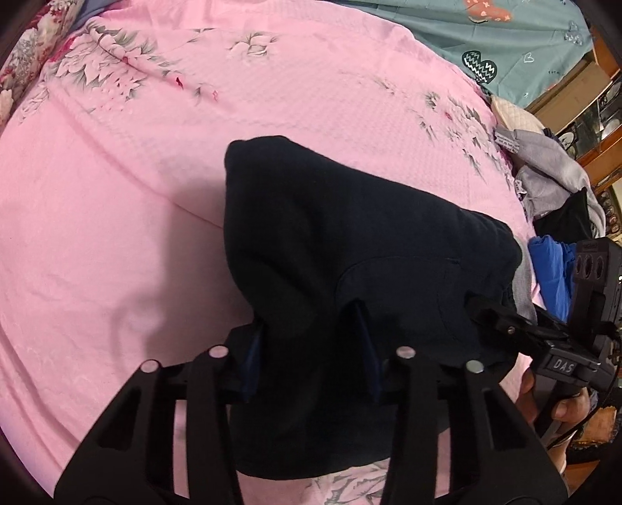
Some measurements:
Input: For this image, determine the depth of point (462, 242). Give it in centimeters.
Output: Its depth is about 12.8 centimeters.
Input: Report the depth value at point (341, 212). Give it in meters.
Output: Looks like 0.105 meters.
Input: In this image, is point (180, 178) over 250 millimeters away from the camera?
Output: No
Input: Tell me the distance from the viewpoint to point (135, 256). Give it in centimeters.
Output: Approximately 11.4 centimeters.
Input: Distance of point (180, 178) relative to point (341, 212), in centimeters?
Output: I get 10.8 centimeters.
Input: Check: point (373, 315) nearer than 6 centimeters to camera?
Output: No
